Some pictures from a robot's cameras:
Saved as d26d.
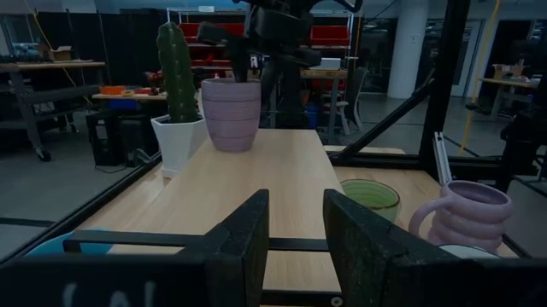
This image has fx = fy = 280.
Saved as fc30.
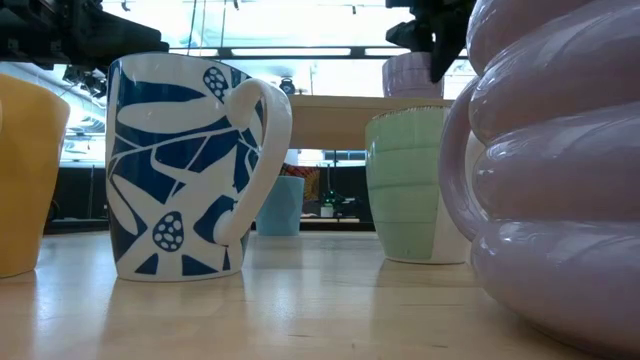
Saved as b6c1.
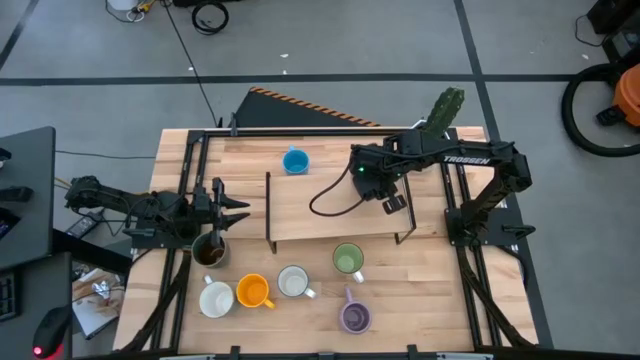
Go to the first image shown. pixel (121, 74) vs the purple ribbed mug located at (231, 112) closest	purple ribbed mug located at (231, 112)
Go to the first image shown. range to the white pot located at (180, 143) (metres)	0.640
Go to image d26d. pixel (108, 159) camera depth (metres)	3.134
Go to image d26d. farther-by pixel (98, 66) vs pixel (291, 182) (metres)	3.397
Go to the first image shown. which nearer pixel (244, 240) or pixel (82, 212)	pixel (244, 240)
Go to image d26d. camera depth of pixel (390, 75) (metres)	5.066
